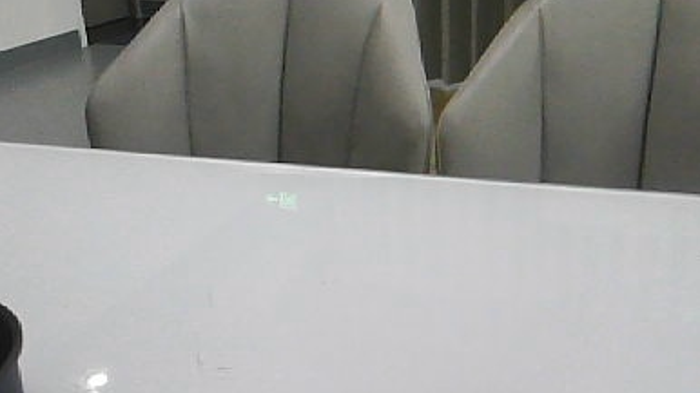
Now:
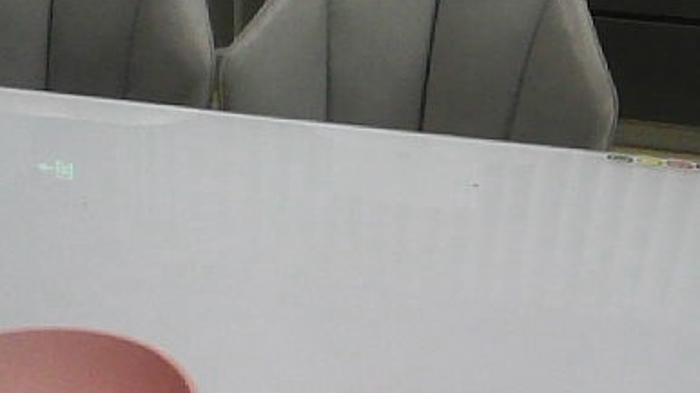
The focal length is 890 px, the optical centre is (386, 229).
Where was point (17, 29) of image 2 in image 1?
[253, 98]
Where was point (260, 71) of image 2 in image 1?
[476, 127]
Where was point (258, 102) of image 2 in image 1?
[474, 157]
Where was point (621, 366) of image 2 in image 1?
out of view
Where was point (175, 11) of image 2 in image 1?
[394, 74]
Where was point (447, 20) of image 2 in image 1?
[667, 63]
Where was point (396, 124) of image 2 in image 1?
[614, 171]
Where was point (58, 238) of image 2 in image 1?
[301, 319]
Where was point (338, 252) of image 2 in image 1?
[565, 333]
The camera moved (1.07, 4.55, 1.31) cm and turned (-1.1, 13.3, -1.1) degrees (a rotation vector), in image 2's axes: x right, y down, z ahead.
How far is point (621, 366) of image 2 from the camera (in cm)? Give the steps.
Same point in image 1: out of view, so can't triangulate
Depth ≈ 51.3 cm
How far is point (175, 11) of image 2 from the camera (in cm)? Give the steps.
Same point in image 1: (394, 74)
Lens distortion: small
Corrected for the turn = (394, 74) rotated by (1.1, -13.3, 1.1) degrees = (187, 50)
Shift in y = 50 − 11 = 39 px
Pixels from centre = 50 − 229 = -179 px
Depth = (focal length × move down − pixels from centre × move ahead) / shift = (890 × 4.55 − (-179) × 1.31) / 39 = (4049.5 − (-234.49)) / 39 = 4283.99 / 39 = 109.8 cm
